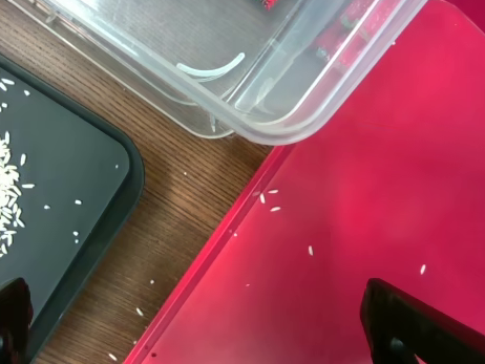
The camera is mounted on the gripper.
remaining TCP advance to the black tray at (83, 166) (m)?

About 0.107 m.

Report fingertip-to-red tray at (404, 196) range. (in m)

About 0.186 m.

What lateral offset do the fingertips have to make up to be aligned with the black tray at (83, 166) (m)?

Left: 0.066 m.

